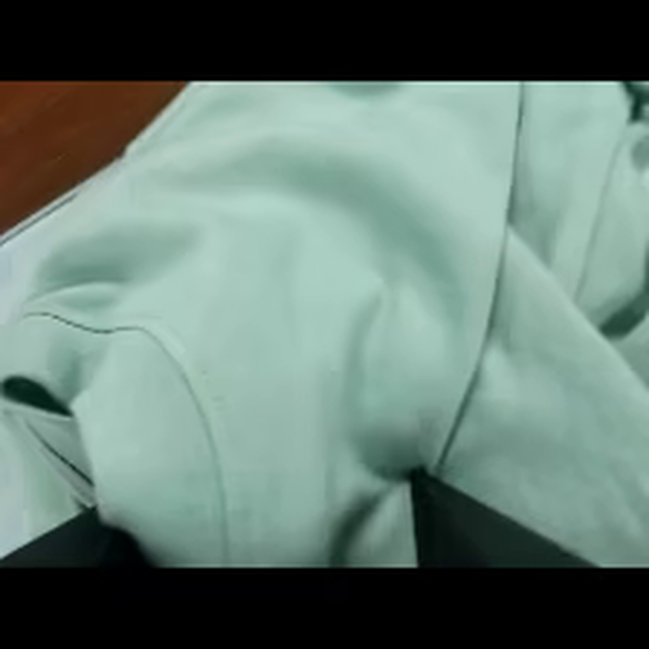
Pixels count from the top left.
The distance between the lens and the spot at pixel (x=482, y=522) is 0.155 metres.
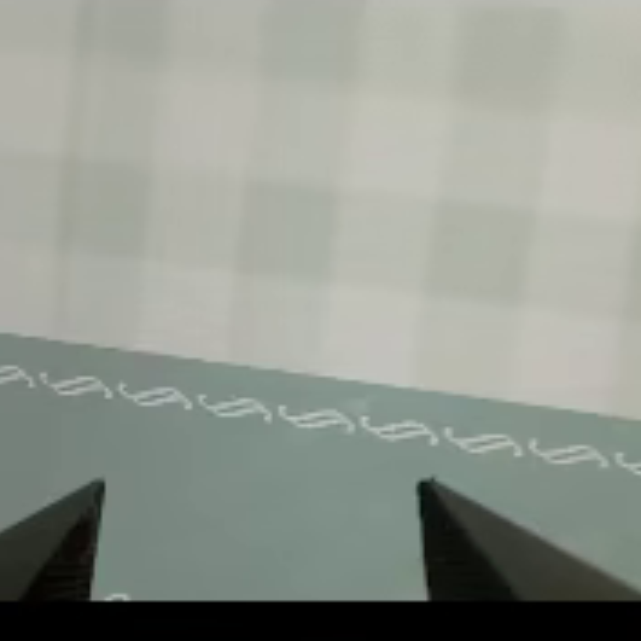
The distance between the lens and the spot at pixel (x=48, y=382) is 0.358 metres.
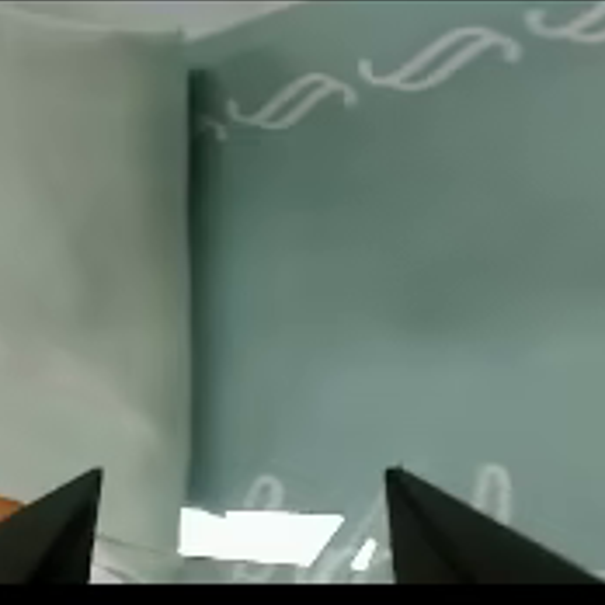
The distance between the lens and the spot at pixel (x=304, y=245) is 0.196 metres.
